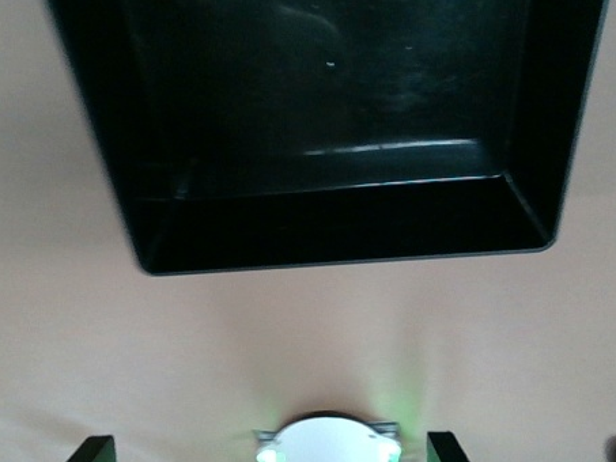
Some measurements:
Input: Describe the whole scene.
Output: An empty black bin with rounded corners sits on a plain, pale pinkish-beige surface, cut off by the top of the photo. At the bottom edge are a rounded white part and two dark pieces, likely belonging to the gripper. A faint green glow falls on the surface near the white part.
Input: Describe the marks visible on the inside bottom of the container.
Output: Faint pale scuffs and small bright specks
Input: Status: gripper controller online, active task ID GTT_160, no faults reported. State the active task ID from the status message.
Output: GTT_160
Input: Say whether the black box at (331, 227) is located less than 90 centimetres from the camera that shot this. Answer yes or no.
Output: Yes.
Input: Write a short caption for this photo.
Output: Empty black bin on a pale surface
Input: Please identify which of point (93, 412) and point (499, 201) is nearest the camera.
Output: Point (499, 201).
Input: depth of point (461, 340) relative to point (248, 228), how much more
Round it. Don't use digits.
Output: Thirteen centimetres.
